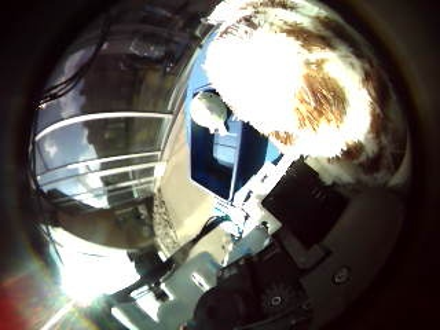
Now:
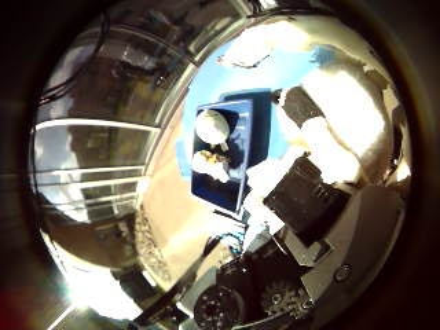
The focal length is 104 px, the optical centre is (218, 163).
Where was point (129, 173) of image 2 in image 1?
[147, 159]
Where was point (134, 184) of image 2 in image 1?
[151, 169]
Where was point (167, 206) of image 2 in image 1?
[181, 190]
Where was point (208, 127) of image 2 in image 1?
[202, 109]
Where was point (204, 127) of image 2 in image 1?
[197, 109]
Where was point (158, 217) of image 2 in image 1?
[174, 200]
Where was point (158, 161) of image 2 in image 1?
[173, 146]
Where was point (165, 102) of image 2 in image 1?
[176, 88]
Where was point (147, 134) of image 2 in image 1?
[161, 121]
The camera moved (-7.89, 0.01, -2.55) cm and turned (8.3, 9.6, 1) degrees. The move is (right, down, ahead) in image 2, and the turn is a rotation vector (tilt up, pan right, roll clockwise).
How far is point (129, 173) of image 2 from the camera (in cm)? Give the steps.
In image 1: (147, 159)
Lens distortion: too large to triangulate
Depth by eye ≈ 208.6 cm
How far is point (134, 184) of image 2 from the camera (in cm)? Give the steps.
In image 1: (151, 169)
Lens distortion: too large to triangulate
Depth by eye ≈ 248.1 cm
